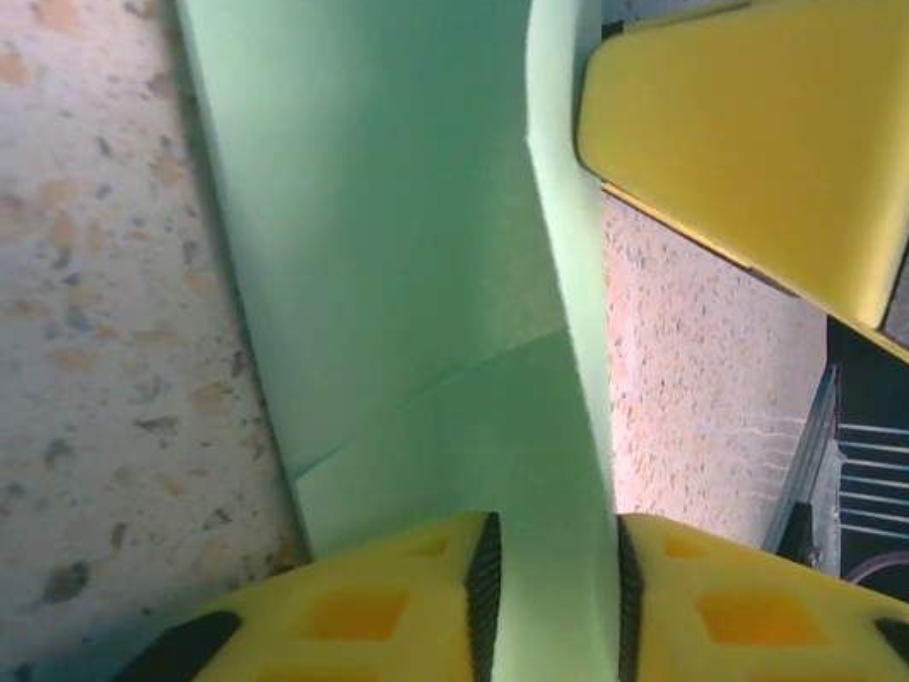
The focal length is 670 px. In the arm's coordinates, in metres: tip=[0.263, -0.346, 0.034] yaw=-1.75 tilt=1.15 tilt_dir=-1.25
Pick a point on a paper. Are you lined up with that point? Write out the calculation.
Paper: at (388, 45)
Where the gripper would land if it went straight down: (555, 546)
Offset right in the image ≈ -0.024 m
Offset up in the image ≈ 0.064 m
Image right, in the arm's axes = (cos(yaw), sin(yaw)) = (cos(-1.75), sin(-1.75)) = (-0.178, -0.984)
Image up, in the arm's axes = (-sin(yaw), cos(yaw)) = (0.984, -0.178)
Move = offset right · image right + offset up · image up = -0.024 · (-0.178, -0.984) + 0.064 · (0.984, -0.178) = (0.067, 0.012) m
New position = tip + move = (0.263, -0.346) + (0.067, 0.012) = (0.330, -0.334) m
Length of the move = √(0.067² + 0.012²) = 0.068 m
Lined up (within 0.02 m)? 0.068 ≥ 0.02, so no
